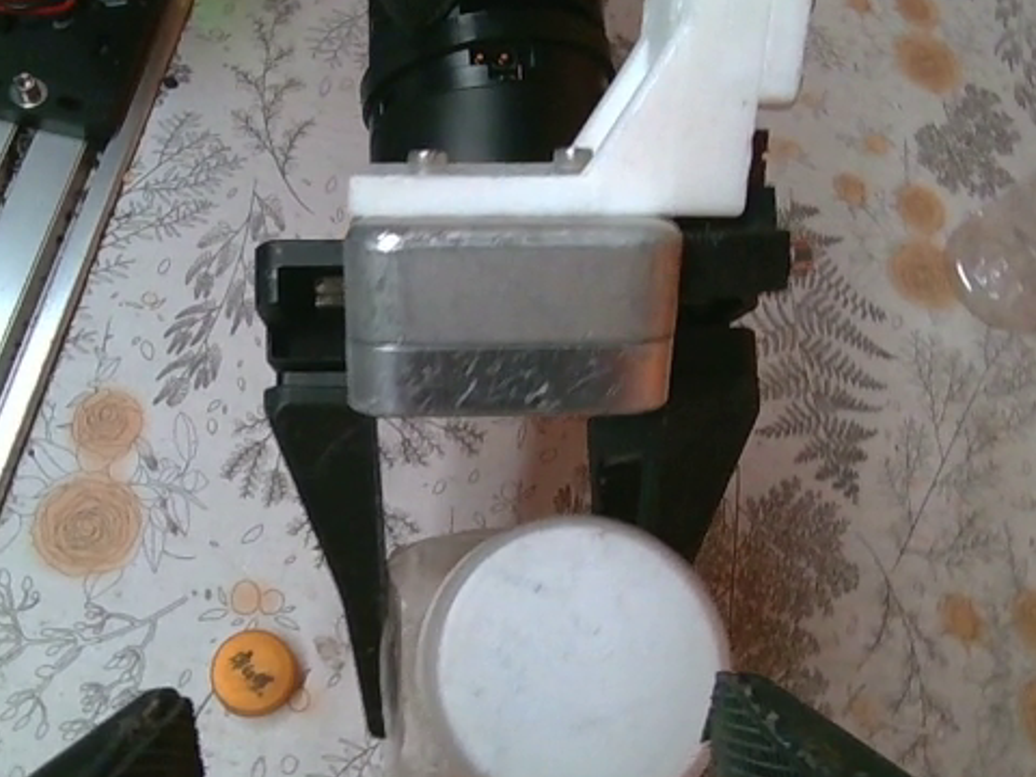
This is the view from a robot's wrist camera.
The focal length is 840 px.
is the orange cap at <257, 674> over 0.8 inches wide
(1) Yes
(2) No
1
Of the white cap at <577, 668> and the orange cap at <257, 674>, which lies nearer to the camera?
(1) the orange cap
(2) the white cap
2
